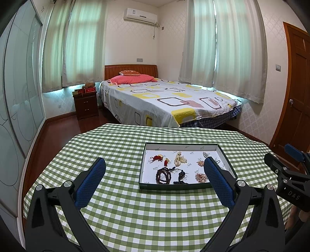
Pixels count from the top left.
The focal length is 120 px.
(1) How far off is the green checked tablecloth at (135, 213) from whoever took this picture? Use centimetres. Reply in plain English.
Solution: Seen from the camera, the green checked tablecloth at (135, 213) lies at a depth of 25.1 centimeters.
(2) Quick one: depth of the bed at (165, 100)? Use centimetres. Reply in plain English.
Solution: The depth of the bed at (165, 100) is 98.1 centimeters.
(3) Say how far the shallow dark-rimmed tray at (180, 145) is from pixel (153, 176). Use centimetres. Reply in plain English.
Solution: Going straight from the shallow dark-rimmed tray at (180, 145) to pixel (153, 176) covers 18.6 centimeters.
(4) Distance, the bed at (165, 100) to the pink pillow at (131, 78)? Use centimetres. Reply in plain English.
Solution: distance from the bed at (165, 100) to the pink pillow at (131, 78) is roughly 145.7 centimeters
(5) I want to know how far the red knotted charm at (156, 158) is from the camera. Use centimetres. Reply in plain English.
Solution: Judging by eye, the red knotted charm at (156, 158) is 45.0 centimeters from the camera.
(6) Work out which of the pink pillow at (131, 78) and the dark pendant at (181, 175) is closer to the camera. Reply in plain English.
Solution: Of the two, the pink pillow at (131, 78) and the dark pendant at (181, 175), the one nearest the camera is the dark pendant.
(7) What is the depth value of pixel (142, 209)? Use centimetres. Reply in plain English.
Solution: The image puts pixel (142, 209) at a depth of 26.4 centimeters.
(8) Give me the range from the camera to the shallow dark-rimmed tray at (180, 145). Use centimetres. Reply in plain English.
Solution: The distance from the camera to the shallow dark-rimmed tray at (180, 145) is 49.9 centimeters.
